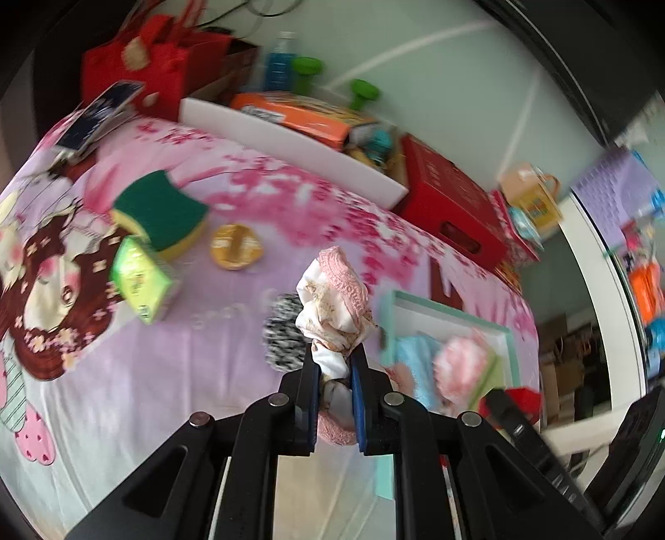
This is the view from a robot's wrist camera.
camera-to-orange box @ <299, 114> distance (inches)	13.3
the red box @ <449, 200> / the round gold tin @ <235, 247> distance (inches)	17.0
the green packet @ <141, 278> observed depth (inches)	6.3
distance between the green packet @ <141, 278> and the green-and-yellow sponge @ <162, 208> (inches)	3.1
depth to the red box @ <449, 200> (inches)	18.3
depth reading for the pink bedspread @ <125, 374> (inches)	5.9
